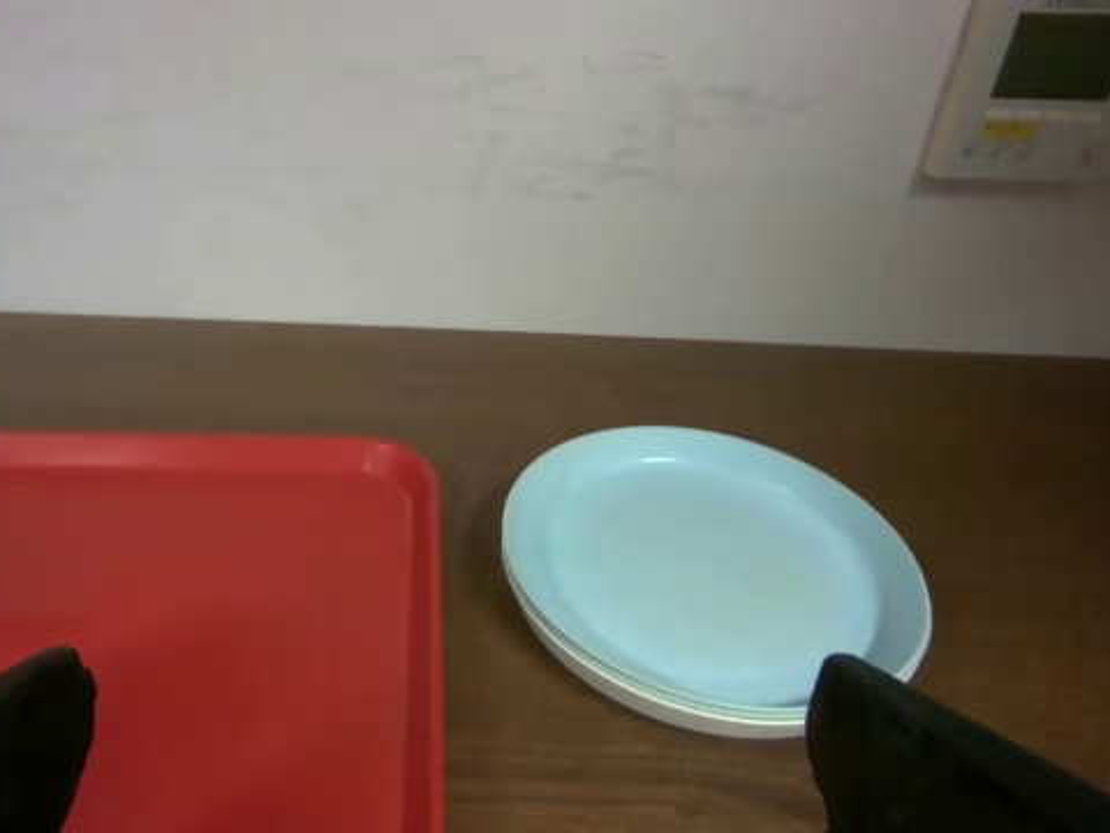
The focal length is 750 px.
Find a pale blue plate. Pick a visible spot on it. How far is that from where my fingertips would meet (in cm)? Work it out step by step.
Where the fingertips would meet: pixel (444, 689), depth: about 9.5 cm
Pale blue plate: pixel (708, 565), depth: about 36.2 cm
Ahead = object depth - fingertip depth = 36.2 - 9.5 = 26.7 cm
Right of the fingertips: about 12.7 cm
Down from the fingertips: about 3.9 cm
Total distance = sqrt(ahead^2 + right^2 + down^2) = sqrt(26.7^2 + 12.7^2 + 3.9^2) = 29.8 cm
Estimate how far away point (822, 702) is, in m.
0.093
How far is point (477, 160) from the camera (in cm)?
56.2
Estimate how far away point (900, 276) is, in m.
0.598
